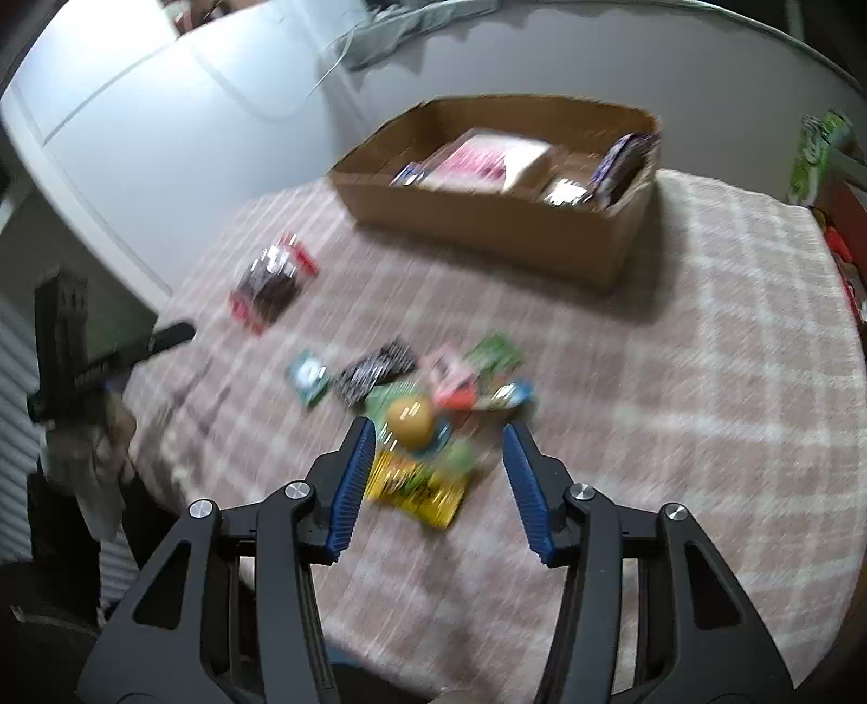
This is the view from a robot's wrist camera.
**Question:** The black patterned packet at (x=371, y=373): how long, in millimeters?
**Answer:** 54 mm

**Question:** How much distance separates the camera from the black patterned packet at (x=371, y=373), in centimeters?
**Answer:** 19.4 cm

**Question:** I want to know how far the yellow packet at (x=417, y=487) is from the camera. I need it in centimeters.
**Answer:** 15.0 cm

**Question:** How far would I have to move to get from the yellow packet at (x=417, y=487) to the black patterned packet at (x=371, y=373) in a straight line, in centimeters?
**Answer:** 7.4 cm

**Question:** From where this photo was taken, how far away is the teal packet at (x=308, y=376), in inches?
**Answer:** 8.6 in

